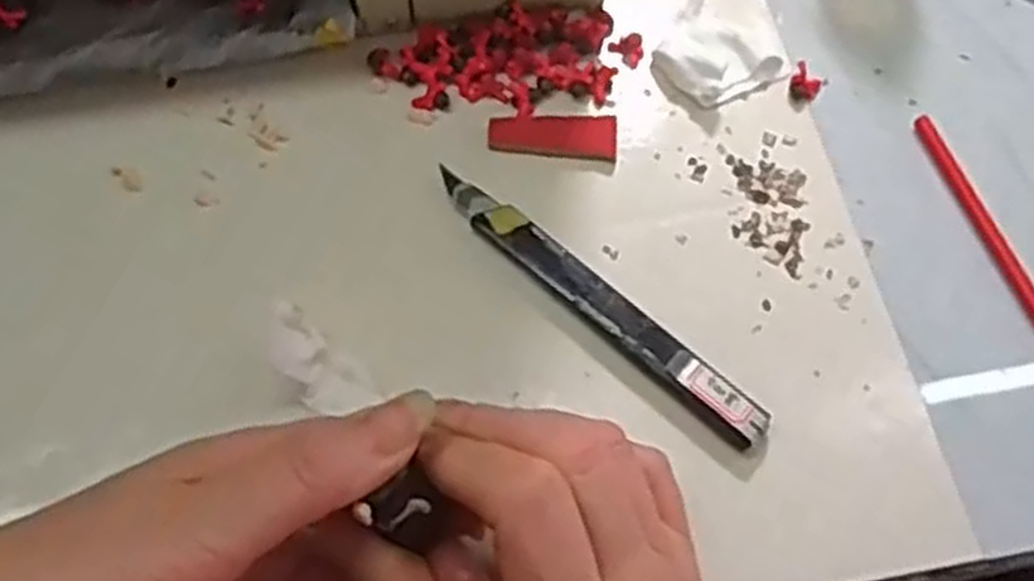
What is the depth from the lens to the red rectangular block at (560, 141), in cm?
38.7
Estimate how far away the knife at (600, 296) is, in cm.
34.7
